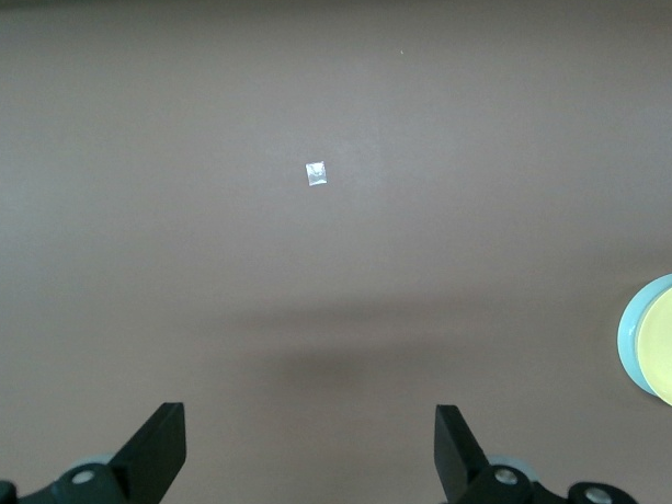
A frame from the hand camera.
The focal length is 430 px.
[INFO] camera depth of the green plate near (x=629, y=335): 561 millimeters.
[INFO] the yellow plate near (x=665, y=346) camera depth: 551 millimeters.
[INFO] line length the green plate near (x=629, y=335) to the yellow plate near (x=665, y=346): 44 millimeters.
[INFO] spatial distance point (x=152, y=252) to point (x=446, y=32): 494 millimeters.
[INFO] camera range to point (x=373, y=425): 598 millimeters.
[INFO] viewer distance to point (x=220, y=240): 585 millimeters.
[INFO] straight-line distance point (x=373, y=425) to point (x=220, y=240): 336 millimeters.
